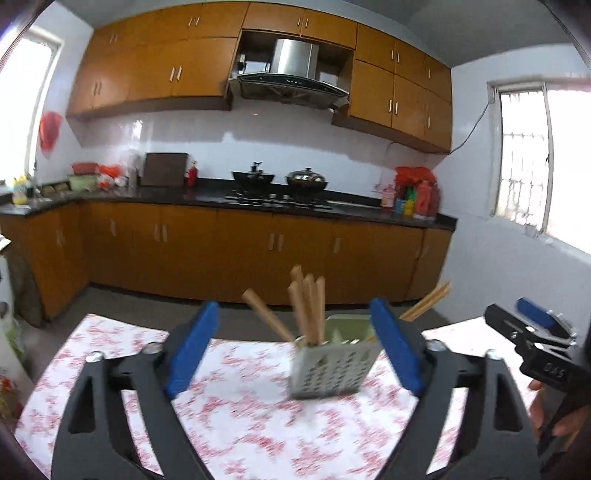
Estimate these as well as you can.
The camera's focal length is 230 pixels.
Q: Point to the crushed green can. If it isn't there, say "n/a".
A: n/a
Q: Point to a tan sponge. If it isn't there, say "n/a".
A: n/a
Q: If I'm looking through this camera, how far away is the floral tablecloth at pixel (239, 417)? If it isn't there, say "n/a".
A: 27 cm
